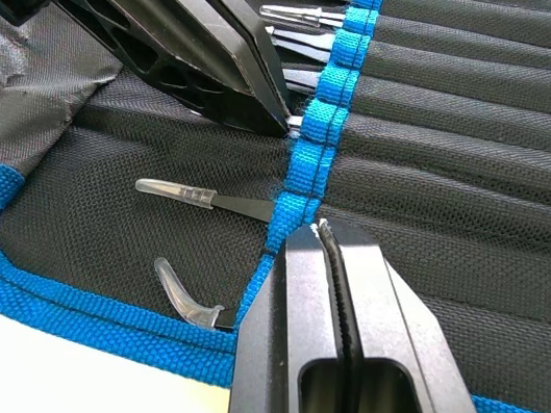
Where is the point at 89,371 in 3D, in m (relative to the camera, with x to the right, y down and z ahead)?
(-0.045, 0.040, 0.097)

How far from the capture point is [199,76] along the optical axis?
4.27 inches

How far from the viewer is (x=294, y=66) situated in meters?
0.145

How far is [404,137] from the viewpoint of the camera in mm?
120

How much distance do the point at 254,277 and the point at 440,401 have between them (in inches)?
2.28

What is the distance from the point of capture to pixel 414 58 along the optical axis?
14.3cm

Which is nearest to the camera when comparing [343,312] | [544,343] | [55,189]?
[343,312]

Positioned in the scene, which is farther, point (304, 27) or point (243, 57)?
point (304, 27)

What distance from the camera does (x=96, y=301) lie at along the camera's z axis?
0.103 metres

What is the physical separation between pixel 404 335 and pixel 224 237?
0.063 meters

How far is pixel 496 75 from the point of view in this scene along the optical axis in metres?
0.139

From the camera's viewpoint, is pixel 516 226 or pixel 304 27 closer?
pixel 516 226

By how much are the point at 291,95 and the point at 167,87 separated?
4.1 cm

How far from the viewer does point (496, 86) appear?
0.136 meters

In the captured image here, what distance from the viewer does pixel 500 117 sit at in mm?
127

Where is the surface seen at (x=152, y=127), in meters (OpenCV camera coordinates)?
(-0.039, -0.025, 0.131)

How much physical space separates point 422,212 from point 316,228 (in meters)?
0.037

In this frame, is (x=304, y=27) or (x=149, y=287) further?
(x=304, y=27)

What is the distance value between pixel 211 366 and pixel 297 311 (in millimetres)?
41

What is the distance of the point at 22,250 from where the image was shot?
0.113 m

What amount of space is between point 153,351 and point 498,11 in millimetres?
175

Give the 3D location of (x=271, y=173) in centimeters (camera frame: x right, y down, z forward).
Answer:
(-0.1, -1.0, 12.0)

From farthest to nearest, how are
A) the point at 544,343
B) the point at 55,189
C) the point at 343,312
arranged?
1. the point at 55,189
2. the point at 544,343
3. the point at 343,312
